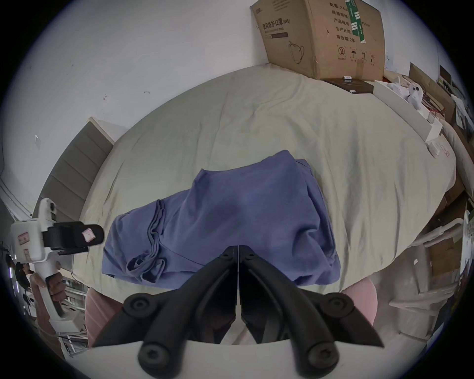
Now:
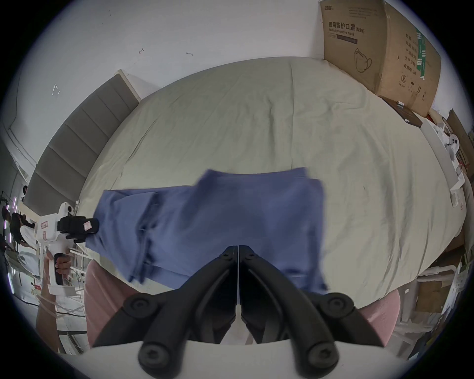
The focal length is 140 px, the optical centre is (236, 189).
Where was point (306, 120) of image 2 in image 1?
[228, 132]
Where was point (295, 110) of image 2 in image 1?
[220, 126]
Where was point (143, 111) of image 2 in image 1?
[117, 151]
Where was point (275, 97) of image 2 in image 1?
[207, 118]
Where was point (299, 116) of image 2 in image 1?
[223, 130]
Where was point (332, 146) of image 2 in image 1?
[248, 148]
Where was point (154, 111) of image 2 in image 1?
[123, 153]
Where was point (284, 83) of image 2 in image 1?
[220, 101]
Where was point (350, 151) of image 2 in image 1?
[268, 146]
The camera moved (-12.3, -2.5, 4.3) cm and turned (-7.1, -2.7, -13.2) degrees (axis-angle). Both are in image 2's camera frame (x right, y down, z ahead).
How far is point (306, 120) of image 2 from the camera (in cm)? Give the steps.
In image 1: (228, 132)
Lens distortion: too large to triangulate
Depth by eye ≈ 26.3 cm
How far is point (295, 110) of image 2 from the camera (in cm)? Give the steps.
In image 1: (220, 126)
Lens distortion: too large to triangulate
Depth by eye ≈ 28.6 cm
